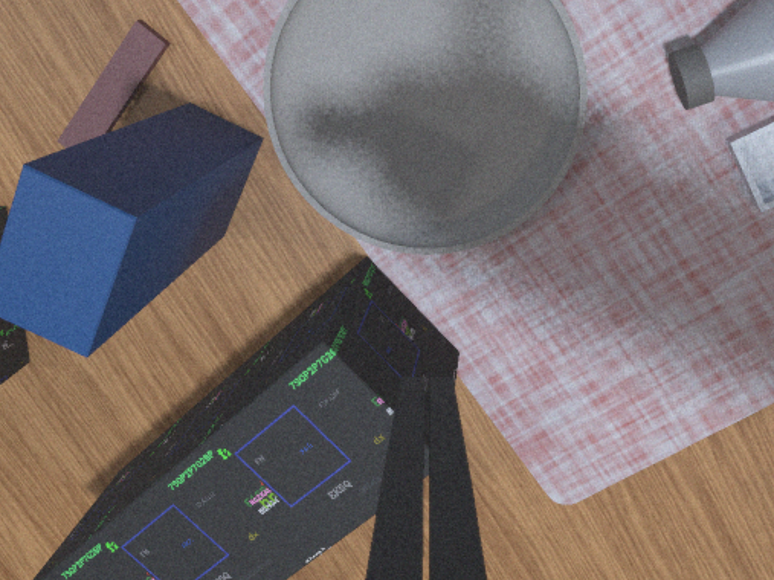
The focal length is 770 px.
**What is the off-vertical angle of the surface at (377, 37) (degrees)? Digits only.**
90

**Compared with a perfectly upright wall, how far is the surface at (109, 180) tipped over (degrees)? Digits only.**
0

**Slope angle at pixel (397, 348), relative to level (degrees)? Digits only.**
90

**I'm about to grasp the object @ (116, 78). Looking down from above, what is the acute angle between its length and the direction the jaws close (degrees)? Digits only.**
51

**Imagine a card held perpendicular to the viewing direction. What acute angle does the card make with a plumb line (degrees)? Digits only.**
66

